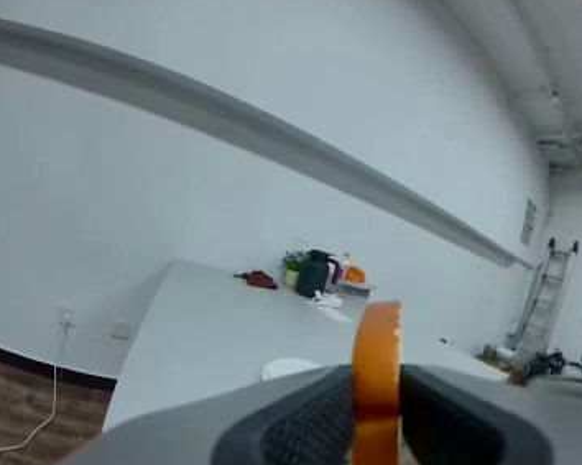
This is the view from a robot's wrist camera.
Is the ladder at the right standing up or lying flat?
Standing up, leaning slightly

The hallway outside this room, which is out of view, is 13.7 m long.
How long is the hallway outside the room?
13.7 m

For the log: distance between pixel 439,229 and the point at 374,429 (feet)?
6.2 feet

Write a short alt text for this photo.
A robot gripper holds an orange object above a white table with several items near the wall.

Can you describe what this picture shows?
A tilted wrist-camera view shows dark gripper fingers around an orange object, with a white table, a cluster of items including a plant and a dark jug, a white wall and a ladder in the background.

